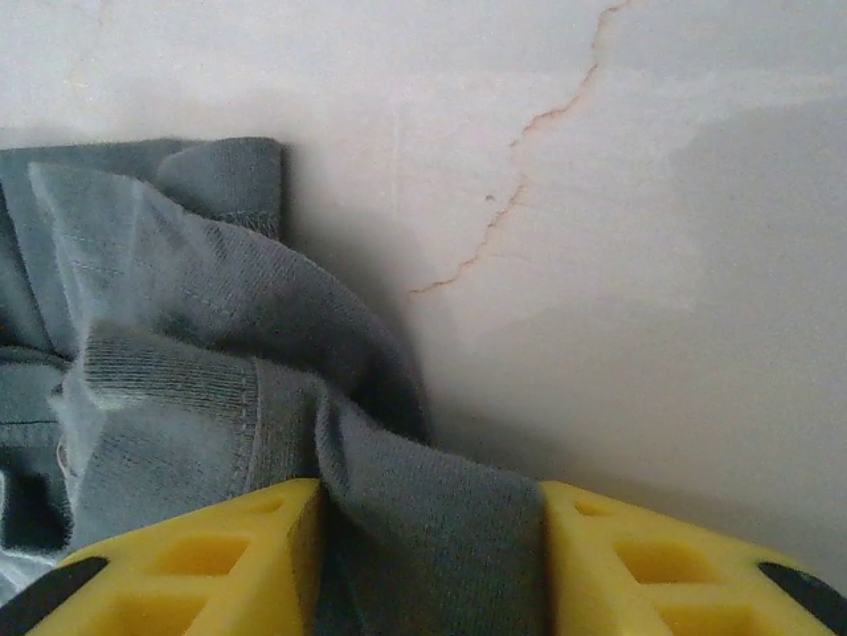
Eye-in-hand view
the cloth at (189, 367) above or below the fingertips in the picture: above
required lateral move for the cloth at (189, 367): left
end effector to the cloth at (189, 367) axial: 10 millimetres
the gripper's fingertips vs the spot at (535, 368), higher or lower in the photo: lower
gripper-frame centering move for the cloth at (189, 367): left: 43 millimetres, up: 22 millimetres
